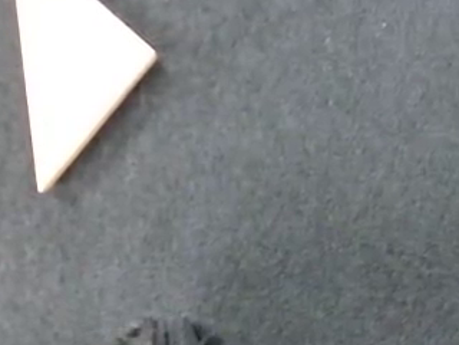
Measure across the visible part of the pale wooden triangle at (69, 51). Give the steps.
Real size ≈ 2.3 cm
Edges: (22, 57), (148, 43)
Size in pixels = sqrt((148 - 22)^2 + (57 - 43)^2) = 127 px
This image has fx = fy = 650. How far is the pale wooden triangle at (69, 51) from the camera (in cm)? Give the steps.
Depth = focal length * real size / size in pixels = 650 * 2.3 / 127 = 11.8 cm
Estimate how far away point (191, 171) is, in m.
0.133
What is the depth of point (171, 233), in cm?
13.5
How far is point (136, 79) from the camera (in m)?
0.124
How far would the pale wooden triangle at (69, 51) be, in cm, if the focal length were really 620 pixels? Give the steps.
Depth = focal length * real size / size in pixels = 620 * 2.3 / 127 = 11.2 cm
